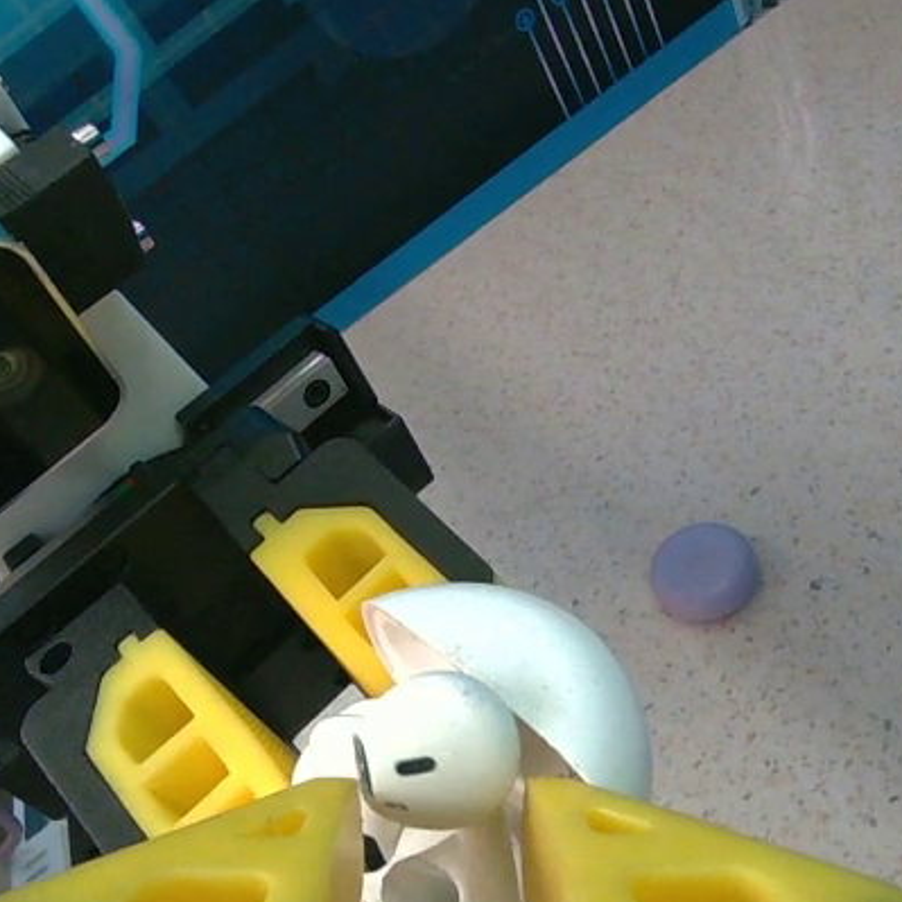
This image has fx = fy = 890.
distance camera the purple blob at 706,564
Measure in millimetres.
Maybe 406mm.
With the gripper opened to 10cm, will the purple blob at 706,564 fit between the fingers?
yes
